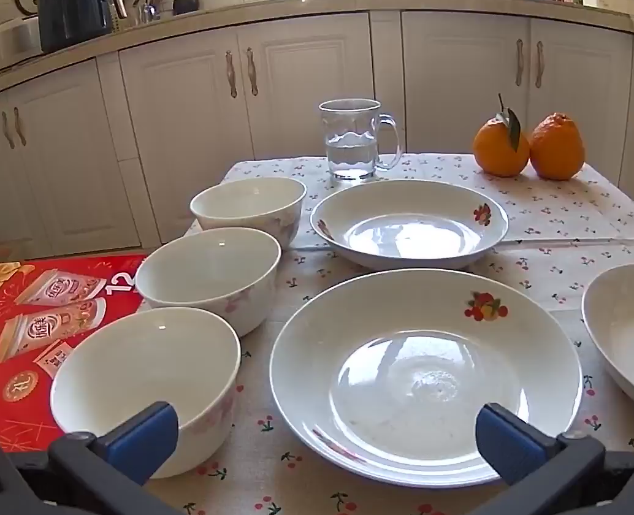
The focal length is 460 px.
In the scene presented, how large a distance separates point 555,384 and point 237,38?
1235 mm

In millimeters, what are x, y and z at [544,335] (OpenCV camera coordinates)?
(144, 47, 260)

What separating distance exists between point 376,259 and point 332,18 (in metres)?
1.041

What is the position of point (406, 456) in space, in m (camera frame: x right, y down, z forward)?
(0.046, 0.102, 0.216)

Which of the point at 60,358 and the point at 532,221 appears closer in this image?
the point at 60,358

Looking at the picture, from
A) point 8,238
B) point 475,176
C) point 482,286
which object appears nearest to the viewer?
point 482,286

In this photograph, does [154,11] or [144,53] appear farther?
[154,11]

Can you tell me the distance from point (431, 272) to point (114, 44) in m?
1.262

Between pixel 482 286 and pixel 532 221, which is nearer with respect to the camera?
pixel 482 286

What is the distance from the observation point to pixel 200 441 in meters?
0.202

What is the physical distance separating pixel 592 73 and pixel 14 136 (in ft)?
6.270

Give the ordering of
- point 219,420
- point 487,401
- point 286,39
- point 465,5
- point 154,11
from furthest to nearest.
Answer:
1. point 154,11
2. point 286,39
3. point 465,5
4. point 487,401
5. point 219,420

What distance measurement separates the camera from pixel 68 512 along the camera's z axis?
57 millimetres

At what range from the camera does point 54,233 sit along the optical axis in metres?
1.512

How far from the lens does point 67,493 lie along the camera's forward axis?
0.248ft

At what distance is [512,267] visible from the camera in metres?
0.381

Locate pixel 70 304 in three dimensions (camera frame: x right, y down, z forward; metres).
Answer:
(-0.266, 0.045, 0.441)

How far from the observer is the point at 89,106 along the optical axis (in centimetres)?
128.0

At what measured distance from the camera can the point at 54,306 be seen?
1.450 ft

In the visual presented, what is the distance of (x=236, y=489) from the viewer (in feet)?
0.702

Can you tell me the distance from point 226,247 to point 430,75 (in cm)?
106.5

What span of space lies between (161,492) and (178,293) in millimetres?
169

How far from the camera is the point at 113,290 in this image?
0.455 meters
